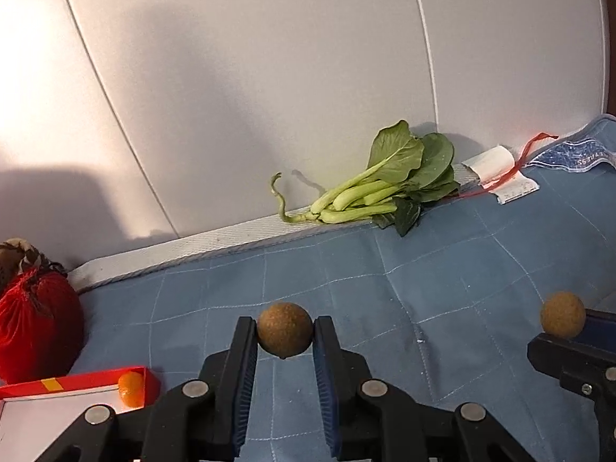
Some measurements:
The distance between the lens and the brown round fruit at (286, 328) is 113 mm.
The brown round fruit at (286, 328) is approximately 20 mm in width.
